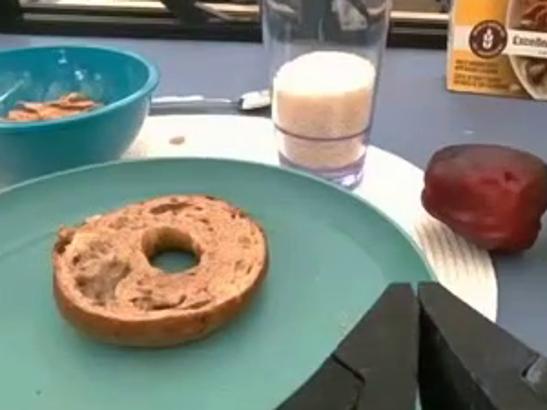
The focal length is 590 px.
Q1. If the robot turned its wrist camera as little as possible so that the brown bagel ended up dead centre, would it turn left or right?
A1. left

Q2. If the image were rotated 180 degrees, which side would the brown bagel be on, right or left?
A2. right

